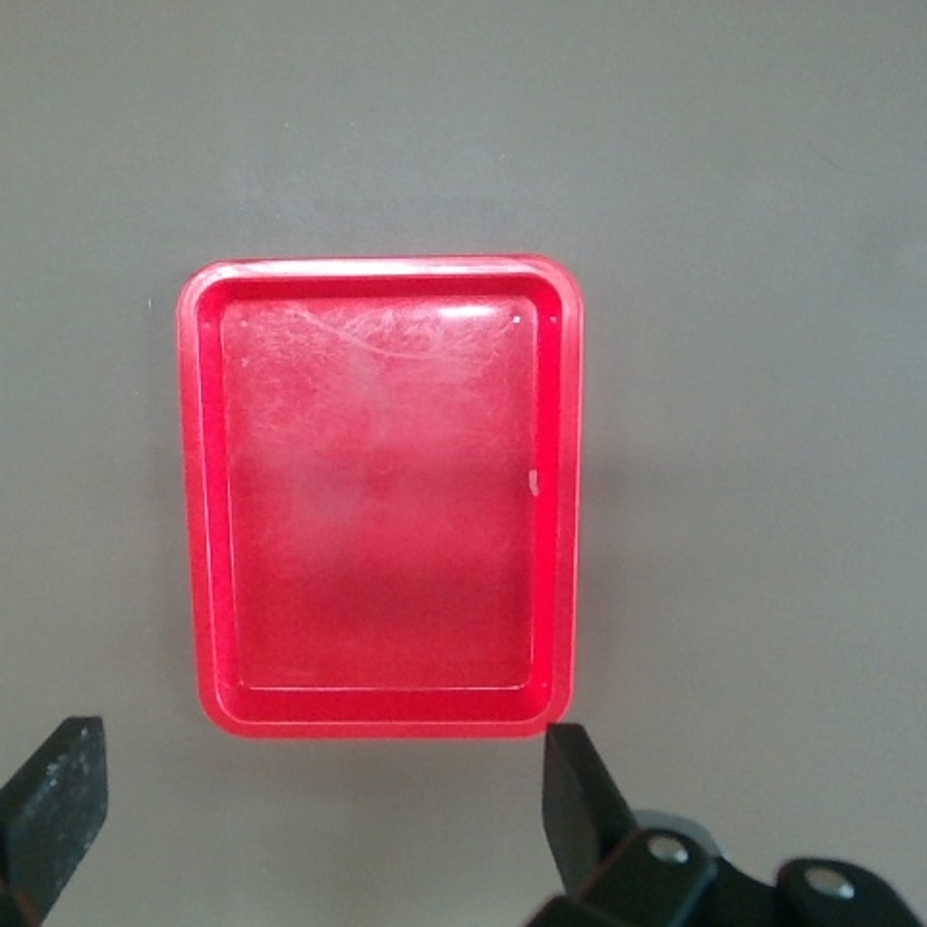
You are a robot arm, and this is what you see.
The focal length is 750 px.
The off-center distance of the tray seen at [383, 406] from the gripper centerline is 1.6cm to the right.
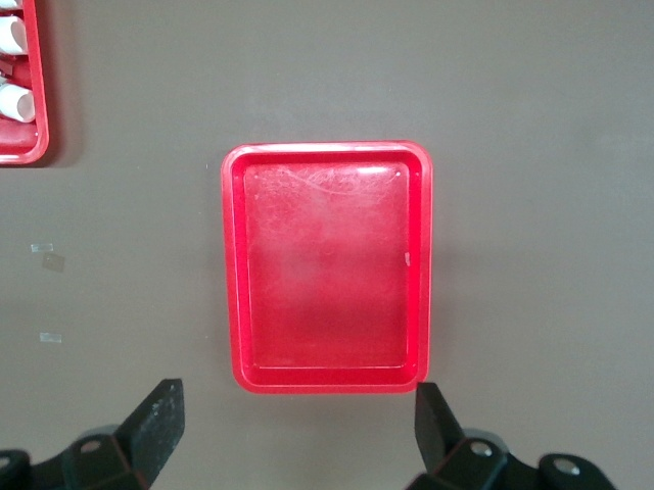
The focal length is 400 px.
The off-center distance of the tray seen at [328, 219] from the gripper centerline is 1.3cm to the right.
